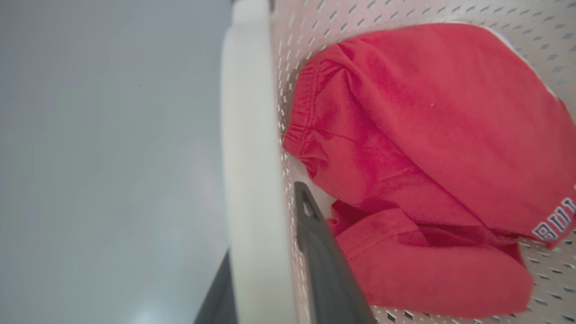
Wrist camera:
More than 0.3 meters between the camera and pixel [298, 115]? Return JSON.

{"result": false}

How far back from the lens is pixel [476, 218] in metres? Return JSON.

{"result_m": 0.135}

Say how far pixel [489, 147] is from pixel [355, 111]. Report lengths in metres. Return JSON.

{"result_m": 0.082}

Say how far pixel [476, 218] is from pixel [453, 251]. Report lengths in metres. Return JSON.

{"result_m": 0.036}

What is the depth value of pixel [355, 111] in metres? Return JSON.

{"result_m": 0.123}

Estimate depth: pixel [489, 147]. Report lengths in metres. Return JSON.

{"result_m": 0.122}

